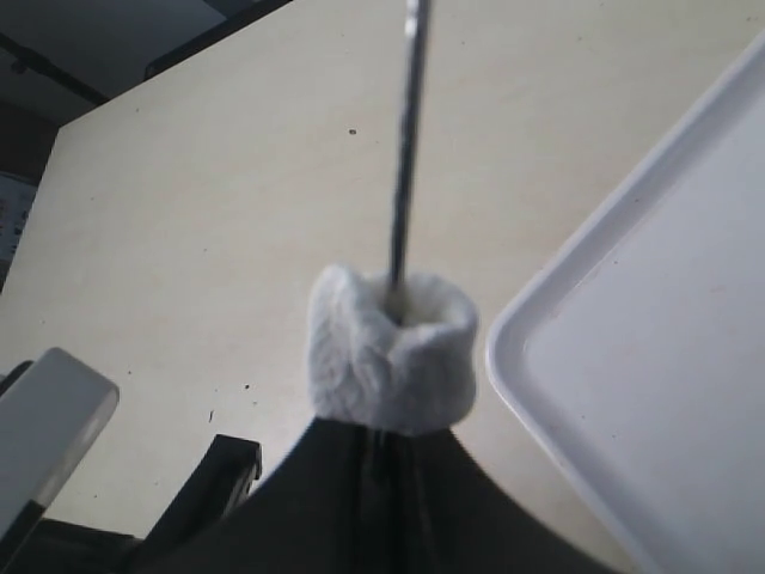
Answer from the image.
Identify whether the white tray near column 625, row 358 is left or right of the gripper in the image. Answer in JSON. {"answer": "right"}
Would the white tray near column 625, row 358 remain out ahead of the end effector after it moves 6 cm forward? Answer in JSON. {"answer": true}
